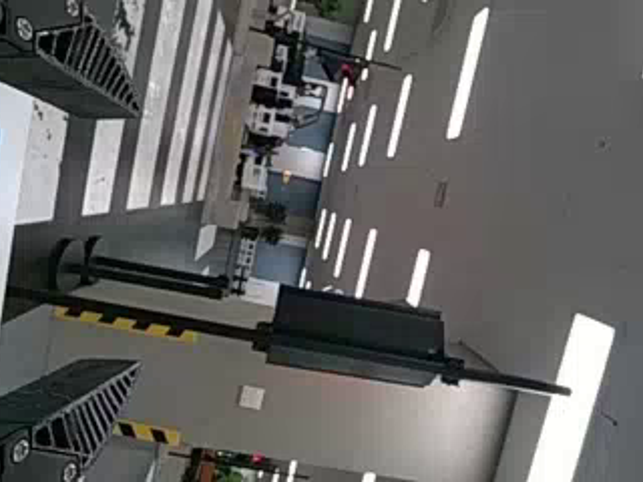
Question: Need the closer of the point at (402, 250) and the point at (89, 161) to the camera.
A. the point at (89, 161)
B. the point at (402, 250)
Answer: A.

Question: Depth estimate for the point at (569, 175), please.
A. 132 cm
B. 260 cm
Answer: B.

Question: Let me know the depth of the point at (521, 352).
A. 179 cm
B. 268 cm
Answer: B.

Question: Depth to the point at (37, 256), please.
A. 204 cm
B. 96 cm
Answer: A.

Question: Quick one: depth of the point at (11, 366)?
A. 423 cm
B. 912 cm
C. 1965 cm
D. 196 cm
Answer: D.

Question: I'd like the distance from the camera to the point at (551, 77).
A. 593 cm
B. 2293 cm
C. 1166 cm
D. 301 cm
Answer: D.

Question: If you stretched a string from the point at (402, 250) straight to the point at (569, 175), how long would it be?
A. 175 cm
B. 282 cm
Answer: B.

